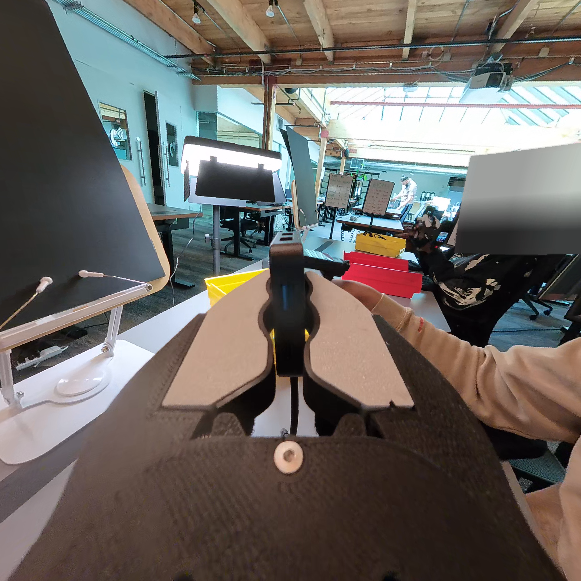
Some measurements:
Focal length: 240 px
Comparing the spot at pixel <519, 382> and the spot at pixel <370, 24>, the smaller distance from the camera belongs to the spot at pixel <519, 382>.
From where the picture was taken, the spot at pixel <340, 265> is about 0.16 m away.
The camera is separated from the spot at pixel <155, 86> by 4.60 m.
From the camera's viewpoint, the farther of the spot at pixel <488, 332> and the spot at pixel <573, 120> is the spot at pixel <573, 120>.
The camera depth at the spot at pixel <17, 348> is 1.41 m.
Measured point to point, the spot at pixel <573, 120> and the spot at pixel <488, 332> are 6.27 m apart.
